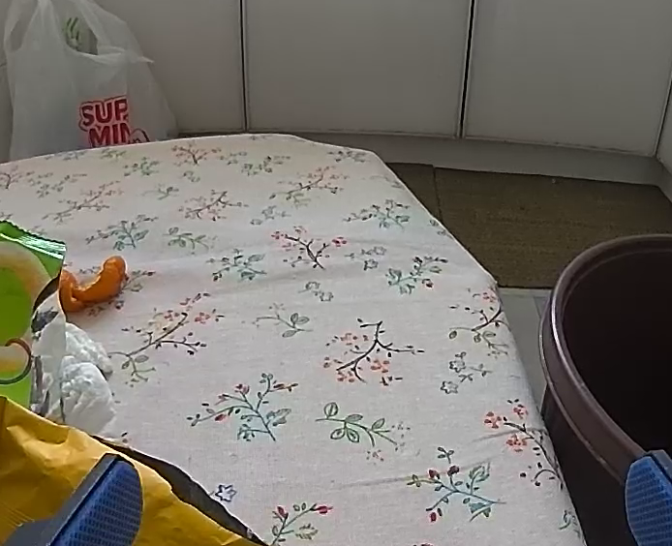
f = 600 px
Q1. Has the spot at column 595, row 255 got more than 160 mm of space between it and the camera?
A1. yes

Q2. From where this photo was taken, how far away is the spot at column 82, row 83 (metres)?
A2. 0.87

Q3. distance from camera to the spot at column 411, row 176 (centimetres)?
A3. 113

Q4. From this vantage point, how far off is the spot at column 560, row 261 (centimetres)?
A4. 89

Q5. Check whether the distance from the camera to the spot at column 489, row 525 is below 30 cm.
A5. yes

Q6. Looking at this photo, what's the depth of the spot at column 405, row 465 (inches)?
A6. 10

